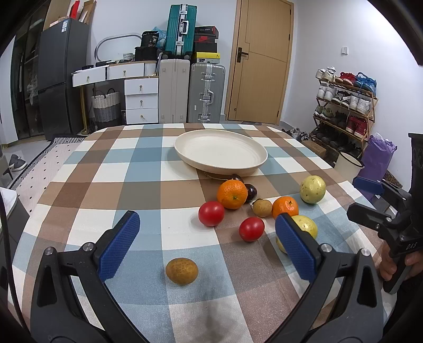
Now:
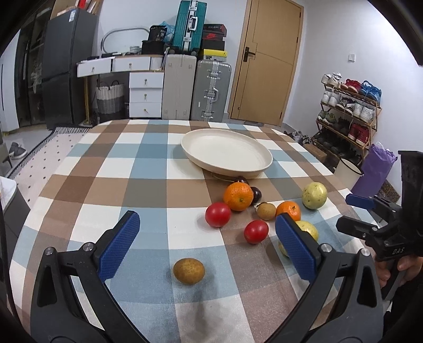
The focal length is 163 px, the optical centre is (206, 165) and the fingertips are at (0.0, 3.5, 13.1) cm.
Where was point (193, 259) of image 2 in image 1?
[185, 259]
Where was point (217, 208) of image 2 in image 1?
[210, 206]
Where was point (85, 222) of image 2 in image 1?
[81, 226]
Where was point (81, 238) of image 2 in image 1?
[77, 242]
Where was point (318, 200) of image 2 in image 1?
[316, 193]
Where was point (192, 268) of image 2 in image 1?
[183, 268]
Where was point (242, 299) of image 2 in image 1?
[239, 299]
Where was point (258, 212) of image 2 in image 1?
[254, 209]
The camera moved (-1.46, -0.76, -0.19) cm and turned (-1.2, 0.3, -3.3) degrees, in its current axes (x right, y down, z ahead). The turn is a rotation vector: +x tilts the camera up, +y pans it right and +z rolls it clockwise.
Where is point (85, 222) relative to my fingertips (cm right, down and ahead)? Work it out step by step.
Same point in image 1: (81, 226)
Lens distortion: too large to triangulate
Estimated depth ≈ 18.6 cm
Right of the camera ≈ -18.6 cm
Down from the camera ≈ 8.8 cm
From the fingertips = (right, down, depth) - fingertips = (-18.6, 8.8, 18.6) - (0.0, 3.5, 13.1) = (-18.6, 5.3, 5.5) cm
Between the fingers? no
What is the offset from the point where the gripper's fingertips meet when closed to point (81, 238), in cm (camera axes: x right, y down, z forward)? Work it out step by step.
Same point in image 1: (77, 242)
Lens distortion: too large to triangulate
Estimated depth ≈ 16.3 cm
Right of the camera ≈ -18.1 cm
Down from the camera ≈ 10.5 cm
From the fingertips = (right, down, depth) - fingertips = (-18.1, 10.5, 16.3) - (0.0, 3.5, 13.1) = (-18.1, 7.0, 3.2) cm
Between the fingers? no
